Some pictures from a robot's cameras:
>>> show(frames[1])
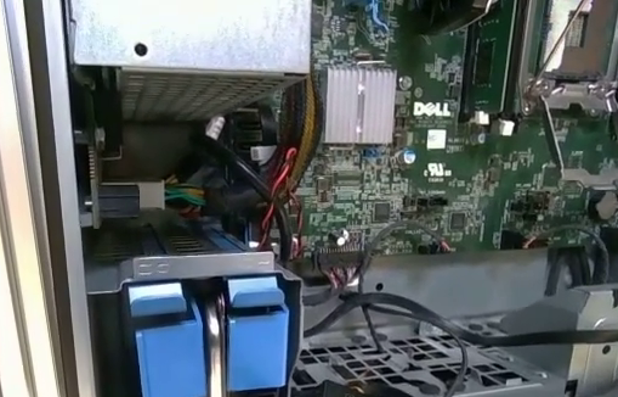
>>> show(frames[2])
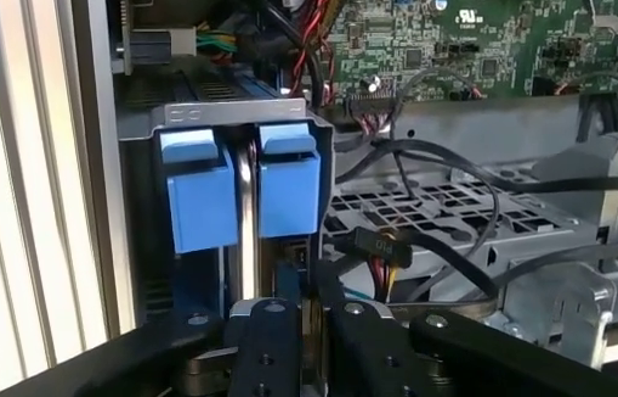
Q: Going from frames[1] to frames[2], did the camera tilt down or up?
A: down
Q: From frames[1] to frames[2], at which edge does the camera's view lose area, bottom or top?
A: top
